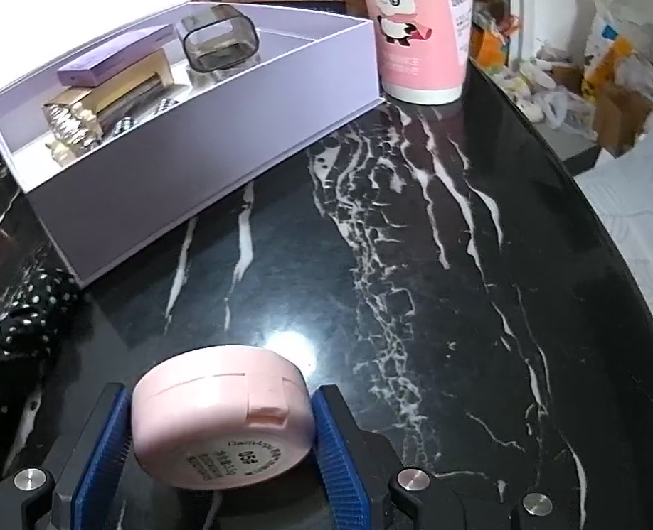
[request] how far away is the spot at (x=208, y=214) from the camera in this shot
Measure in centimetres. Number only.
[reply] 21.4
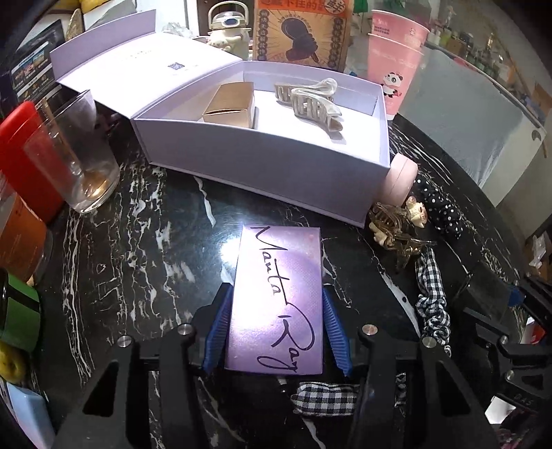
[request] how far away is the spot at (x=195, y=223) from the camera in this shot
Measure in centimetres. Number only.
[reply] 15.3
